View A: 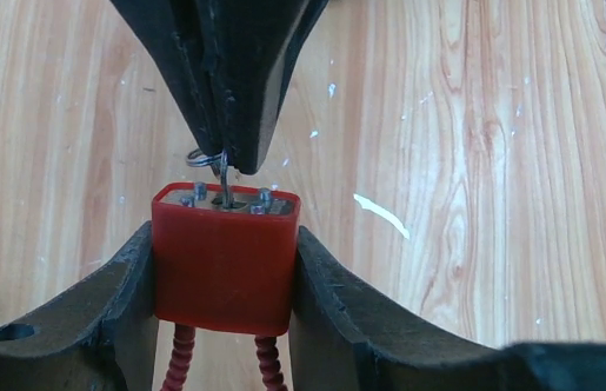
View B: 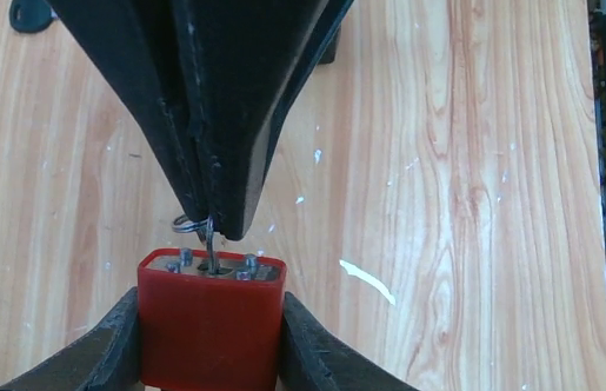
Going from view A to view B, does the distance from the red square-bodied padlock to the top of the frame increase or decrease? Increase.
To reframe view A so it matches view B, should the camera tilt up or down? Up.
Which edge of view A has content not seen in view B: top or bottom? Bottom.
